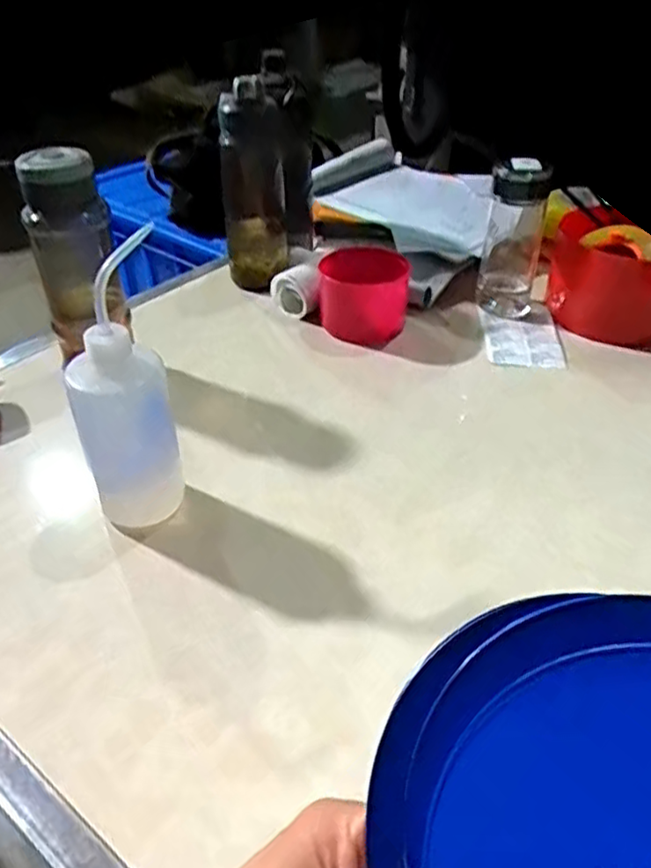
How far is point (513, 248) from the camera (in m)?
0.774
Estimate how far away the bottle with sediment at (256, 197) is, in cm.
83.8
